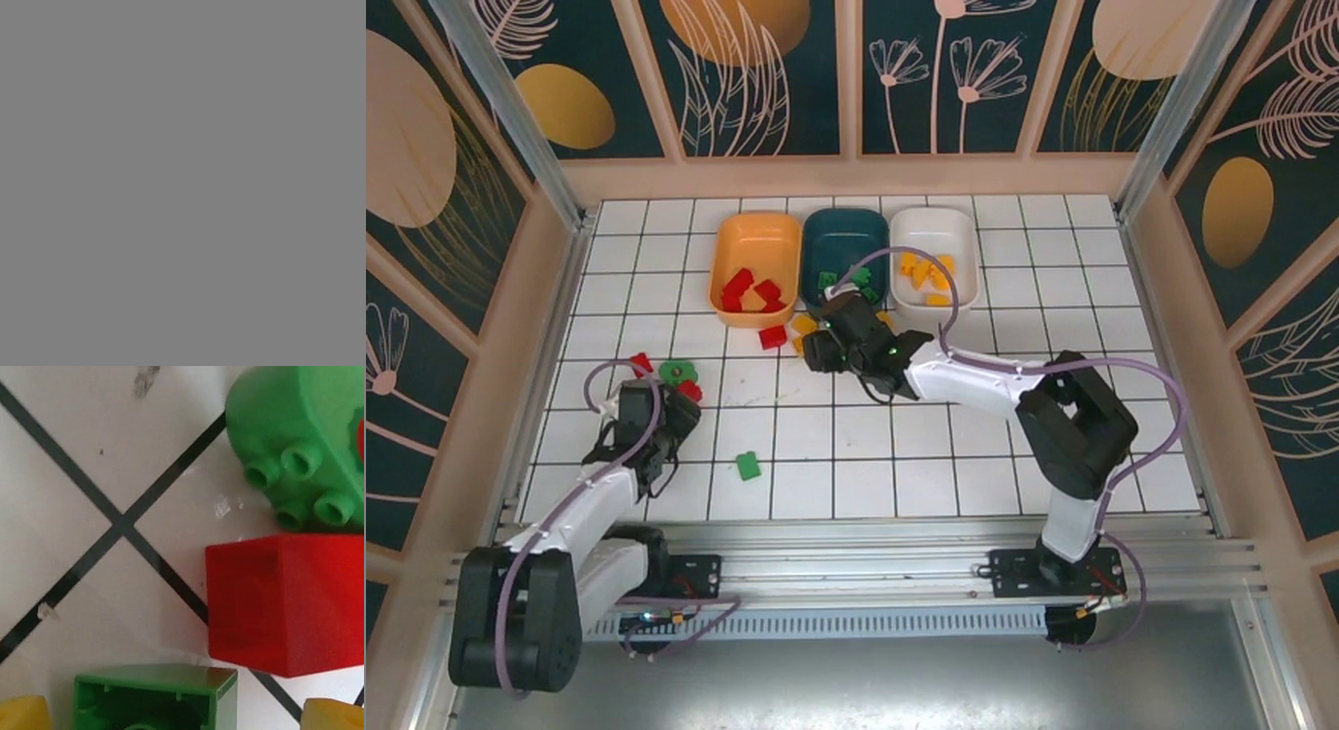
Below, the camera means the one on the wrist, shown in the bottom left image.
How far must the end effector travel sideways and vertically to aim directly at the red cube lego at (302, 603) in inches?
Just 1.1 inches right and 0.8 inches up.

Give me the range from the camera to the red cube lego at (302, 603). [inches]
3.9 inches.

